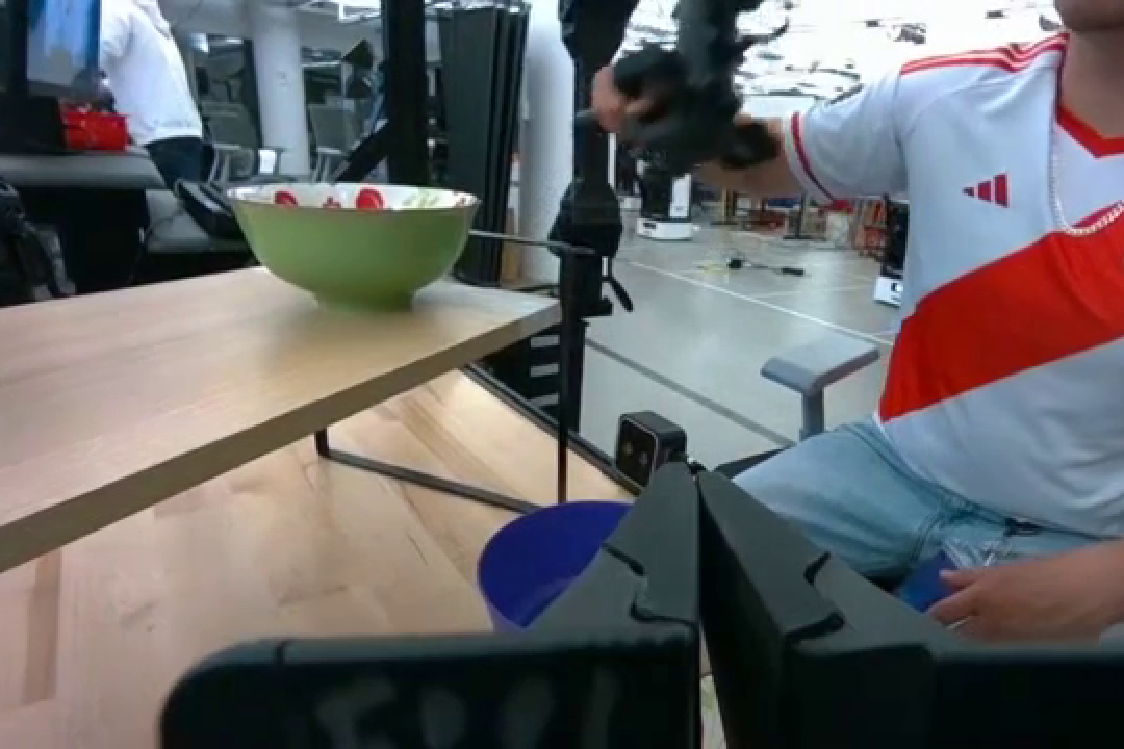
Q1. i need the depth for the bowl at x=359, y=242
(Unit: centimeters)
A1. 33.0 centimeters

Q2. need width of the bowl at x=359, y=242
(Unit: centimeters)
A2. 10.4 centimeters

